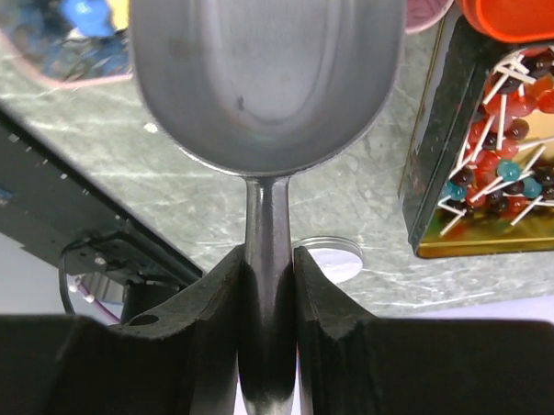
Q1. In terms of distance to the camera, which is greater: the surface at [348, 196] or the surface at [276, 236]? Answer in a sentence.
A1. Checking the surface at [348, 196] against the surface at [276, 236], the farther from the camera turns out to be the surface at [348, 196].

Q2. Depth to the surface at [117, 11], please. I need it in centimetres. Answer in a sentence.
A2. The surface at [117, 11] lies at roughly 16.1 cm from the camera.

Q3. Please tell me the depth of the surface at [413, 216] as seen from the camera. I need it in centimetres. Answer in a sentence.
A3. The camera is separated from the surface at [413, 216] by 25.2 cm.

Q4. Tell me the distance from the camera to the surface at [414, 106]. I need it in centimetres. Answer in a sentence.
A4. From where the picture was taken, the surface at [414, 106] is about 22.3 cm away.

